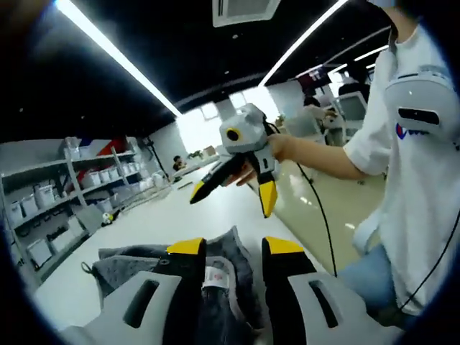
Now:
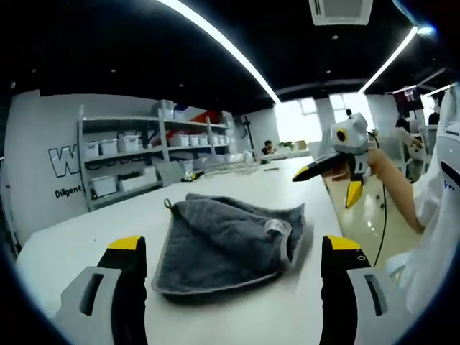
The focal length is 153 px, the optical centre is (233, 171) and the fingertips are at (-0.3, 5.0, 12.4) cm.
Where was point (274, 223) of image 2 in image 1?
[208, 275]
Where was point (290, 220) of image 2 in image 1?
[225, 253]
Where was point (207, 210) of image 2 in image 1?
[120, 271]
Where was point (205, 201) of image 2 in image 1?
[115, 259]
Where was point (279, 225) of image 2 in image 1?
[215, 274]
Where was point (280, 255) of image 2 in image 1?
[237, 321]
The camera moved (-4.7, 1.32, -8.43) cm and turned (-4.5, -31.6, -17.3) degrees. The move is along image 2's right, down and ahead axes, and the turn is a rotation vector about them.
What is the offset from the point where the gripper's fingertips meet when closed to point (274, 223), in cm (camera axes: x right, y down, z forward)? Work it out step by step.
In image 1: (208, 275)
Lens distortion: too large to triangulate
Depth ≈ 23.3 cm
Right of the camera ≈ 6.8 cm
Down from the camera ≈ 8.5 cm
Offset = (right, down, depth) - fingertips = (6.8, 8.5, 23.3) - (-0.3, 5.0, 12.4) = (7.1, 3.5, 10.9) cm
Between the fingers? no
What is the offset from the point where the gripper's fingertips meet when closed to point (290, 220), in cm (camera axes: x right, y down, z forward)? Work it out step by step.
In image 1: (225, 253)
Lens distortion: small
Without the rotation = (225, 253) rotated by (4.5, 31.6, 17.3) degrees = (288, 251)
Shift in y = 251 - 220 = 31 px
Pixels from centre = 251 - 171 = 80 px
Depth = (focal length · move down - pixels from centre · move ahead) / shift = (153 · 1.32 - 80 · (-8.43)) / 31 = (201.96 - (-674.4)) / 31 = 876.36 / 31 = 28.3 cm
Right of the camera ≈ 11.5 cm
Down from the camera ≈ 9.8 cm
Offset = (right, down, depth) - fingertips = (11.5, 9.8, 28.3) - (-0.3, 5.0, 12.4) = (11.8, 4.8, 15.9) cm
Between the fingers? no
